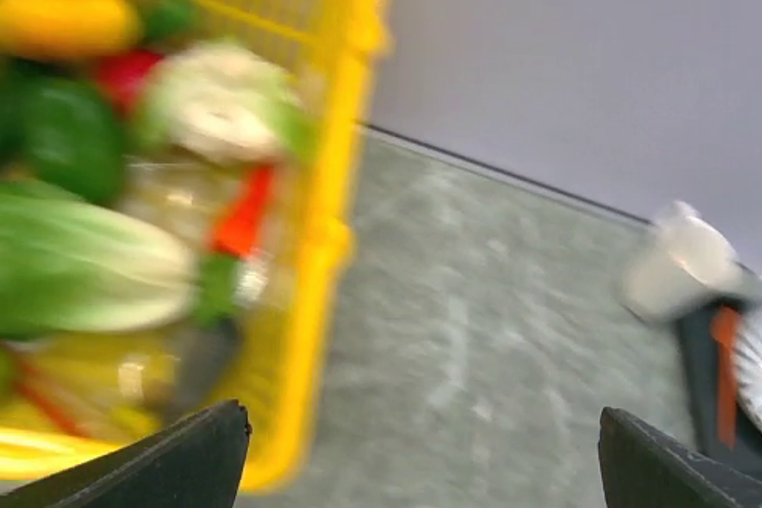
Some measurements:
(1) In image terms, is the food left of the end effector?
Solution: Yep
(2) what's the forward distance to the food from the fingertips along the gripper's axis
Answer in centimeters. Just the number.
Solution: 24.1
